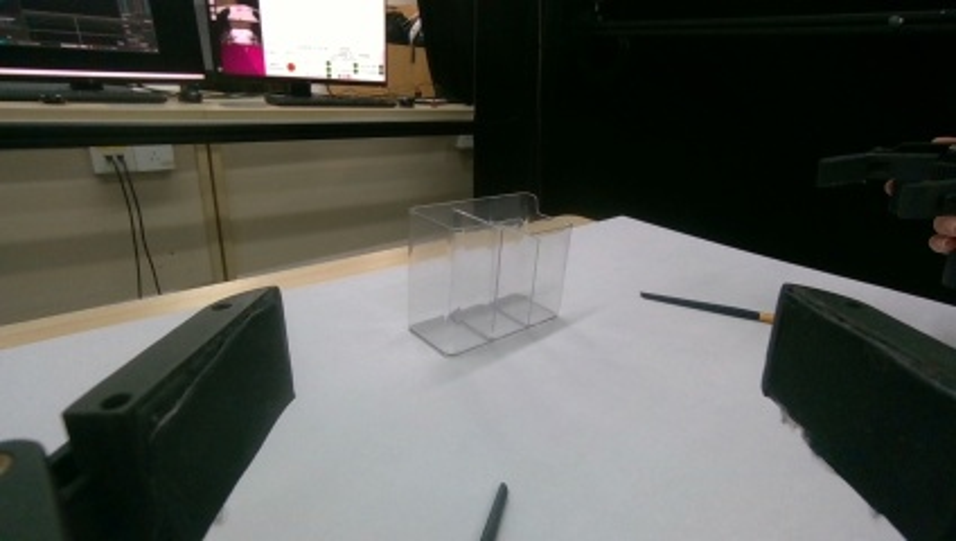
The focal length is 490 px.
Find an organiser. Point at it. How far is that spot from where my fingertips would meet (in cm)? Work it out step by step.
Where the fingertips would meet: pixel (520, 302), depth ~ 11.4 cm
Organiser: pixel (490, 246), depth ~ 35.3 cm
Forward = object depth - fingertip depth = 35.3 - 11.4 = 23.9 cm
Right of the fingertips ~ -0.1 cm
Down from the fingertips ~ -2.5 cm
Straight-line distance = sqrt(forward**2 + right**2 + down**2) = sqrt(23.9**2 + (-0.1)**2 + (-2.5)**2) = 24.0 cm
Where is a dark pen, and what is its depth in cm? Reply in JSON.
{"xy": [492, 519], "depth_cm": 23.0}
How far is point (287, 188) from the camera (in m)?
1.535
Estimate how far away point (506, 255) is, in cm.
36.7
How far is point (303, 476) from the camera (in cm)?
25.1
